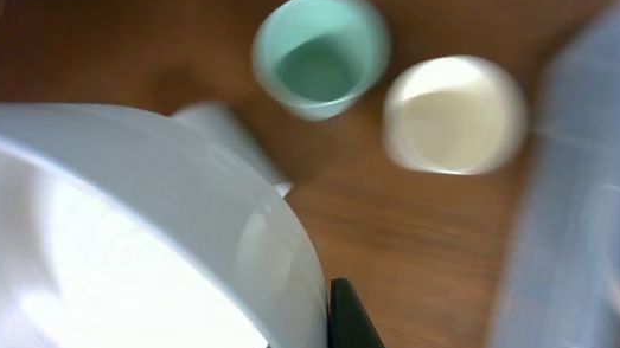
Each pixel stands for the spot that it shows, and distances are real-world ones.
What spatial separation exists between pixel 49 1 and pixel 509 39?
0.404 metres

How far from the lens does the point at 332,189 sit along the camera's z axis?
1.045ft

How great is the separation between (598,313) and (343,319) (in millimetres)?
334

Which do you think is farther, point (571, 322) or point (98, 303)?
point (571, 322)

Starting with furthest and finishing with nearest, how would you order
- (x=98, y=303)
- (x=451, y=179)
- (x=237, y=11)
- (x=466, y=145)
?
(x=237, y=11)
(x=451, y=179)
(x=466, y=145)
(x=98, y=303)

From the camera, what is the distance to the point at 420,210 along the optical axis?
31.4 cm

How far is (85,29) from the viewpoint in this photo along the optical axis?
0.339 meters

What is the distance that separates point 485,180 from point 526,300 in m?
0.102

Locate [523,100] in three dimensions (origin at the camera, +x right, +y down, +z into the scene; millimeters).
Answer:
(182, -63, 317)

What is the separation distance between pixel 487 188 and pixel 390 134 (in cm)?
9.3

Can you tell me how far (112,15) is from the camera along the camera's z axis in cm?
33.9

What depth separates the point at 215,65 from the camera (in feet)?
1.088

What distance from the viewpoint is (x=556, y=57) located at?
0.318 metres

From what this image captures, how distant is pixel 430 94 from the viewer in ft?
0.967

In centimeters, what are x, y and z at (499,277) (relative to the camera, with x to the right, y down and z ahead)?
(15.5, 8.4, 30.6)

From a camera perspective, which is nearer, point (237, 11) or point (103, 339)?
point (103, 339)

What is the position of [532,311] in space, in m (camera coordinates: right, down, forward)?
(0.180, 0.112, 0.303)

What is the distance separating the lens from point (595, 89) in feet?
1.028

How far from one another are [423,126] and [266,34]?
146mm

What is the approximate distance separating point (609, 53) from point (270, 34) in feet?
0.964

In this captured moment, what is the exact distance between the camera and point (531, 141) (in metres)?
0.313

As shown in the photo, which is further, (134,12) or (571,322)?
(134,12)

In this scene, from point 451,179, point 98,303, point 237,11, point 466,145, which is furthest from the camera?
point 237,11
